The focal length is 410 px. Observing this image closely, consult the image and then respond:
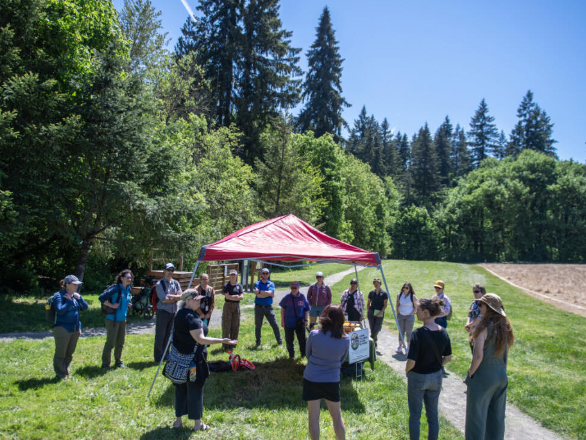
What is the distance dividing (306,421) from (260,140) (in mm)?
33310

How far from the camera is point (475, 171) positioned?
72.5m

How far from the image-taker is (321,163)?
43.0m

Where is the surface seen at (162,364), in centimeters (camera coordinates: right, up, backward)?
(-284, -313, -886)

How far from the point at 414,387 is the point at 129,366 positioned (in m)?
6.02

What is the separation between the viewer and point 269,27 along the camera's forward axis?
37116mm

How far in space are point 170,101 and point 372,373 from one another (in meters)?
21.6

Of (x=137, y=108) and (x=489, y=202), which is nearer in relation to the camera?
(x=137, y=108)

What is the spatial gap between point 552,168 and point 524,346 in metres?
59.9

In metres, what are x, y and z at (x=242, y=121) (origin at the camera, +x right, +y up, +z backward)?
(-4.62, 9.05, -37.70)

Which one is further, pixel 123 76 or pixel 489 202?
pixel 489 202

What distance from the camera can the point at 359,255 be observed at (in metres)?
8.69

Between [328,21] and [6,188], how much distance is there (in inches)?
1955

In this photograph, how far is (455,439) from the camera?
6.18 metres

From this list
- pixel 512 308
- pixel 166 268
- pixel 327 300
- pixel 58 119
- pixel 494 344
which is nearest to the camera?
pixel 494 344

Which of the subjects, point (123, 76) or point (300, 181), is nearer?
point (123, 76)

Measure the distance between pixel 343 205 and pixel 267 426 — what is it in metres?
39.0

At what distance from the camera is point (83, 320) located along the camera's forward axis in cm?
1333

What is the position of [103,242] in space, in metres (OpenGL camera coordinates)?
(-8.12, -0.98, -17.45)

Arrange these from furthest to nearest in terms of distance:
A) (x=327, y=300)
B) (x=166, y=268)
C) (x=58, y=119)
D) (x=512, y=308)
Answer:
(x=512, y=308), (x=58, y=119), (x=327, y=300), (x=166, y=268)

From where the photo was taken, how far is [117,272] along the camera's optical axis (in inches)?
880

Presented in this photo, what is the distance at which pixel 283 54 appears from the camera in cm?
3817

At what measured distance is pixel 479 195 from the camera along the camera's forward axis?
210 ft
